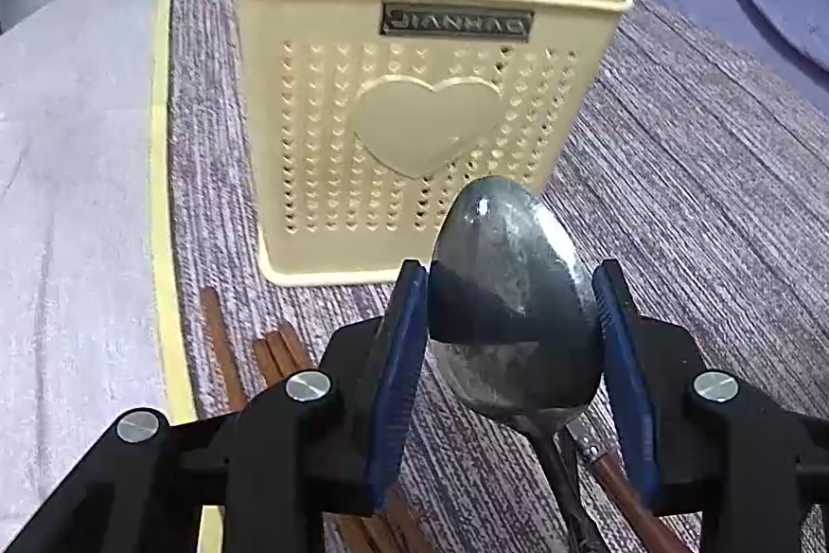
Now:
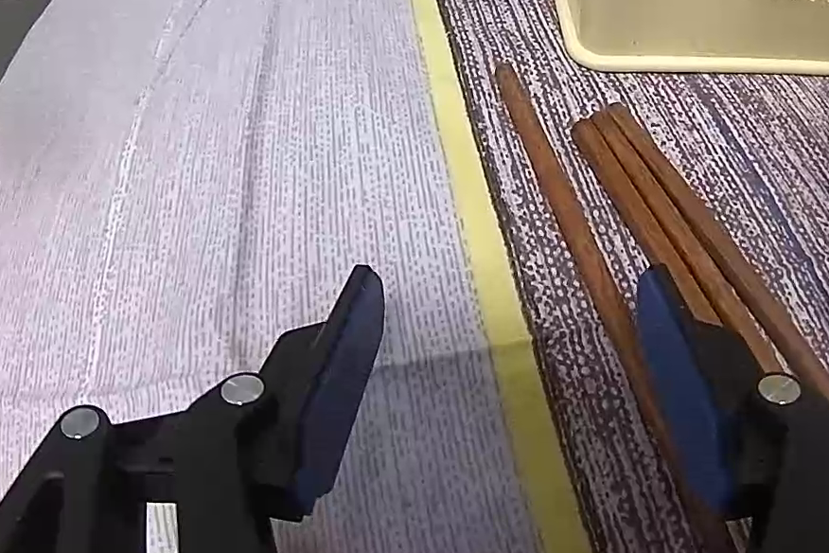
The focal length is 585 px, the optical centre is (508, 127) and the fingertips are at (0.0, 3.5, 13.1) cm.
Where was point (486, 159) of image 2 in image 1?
[191, 367]
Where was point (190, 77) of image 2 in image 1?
out of view
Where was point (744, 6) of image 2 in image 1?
[393, 237]
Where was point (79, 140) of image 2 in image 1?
out of view
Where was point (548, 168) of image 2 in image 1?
[231, 377]
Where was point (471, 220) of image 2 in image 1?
[178, 415]
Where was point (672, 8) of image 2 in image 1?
[332, 242]
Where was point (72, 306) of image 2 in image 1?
out of view
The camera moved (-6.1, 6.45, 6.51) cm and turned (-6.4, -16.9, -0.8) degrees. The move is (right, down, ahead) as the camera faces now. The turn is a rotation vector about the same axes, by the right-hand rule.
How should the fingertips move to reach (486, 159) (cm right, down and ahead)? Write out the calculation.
Match in image 1: (191, 367)
Lens distortion: too large to triangulate
Estimated depth ≈ 17.7 cm
Right of the camera = (x - centre x) · depth / focal length = (486 - 508) · 17.7 / 585 = -0.7 cm
Down from the camera = (y - centre y) · depth / focal length = (159 - 127) · 17.7 / 585 = 1.0 cm
From the fingertips = (right, down, depth) - fingertips = (-0.7, 1.0, 17.7) - (0.0, 3.5, 13.1) = (-0.7, -2.5, 4.6) cm
Between the fingers? no
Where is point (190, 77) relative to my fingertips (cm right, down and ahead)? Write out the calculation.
Match in image 1: out of view, so can't triangulate
Estimated depth ≈ 19.8 cm
Right of the camera ≈ -12.1 cm
Down from the camera ≈ -1.9 cm
From the fingertips = (right, down, depth) - fingertips = (-12.1, -1.9, 19.8) - (0.0, 3.5, 13.1) = (-12.1, -5.4, 6.7) cm
Between the fingers? no
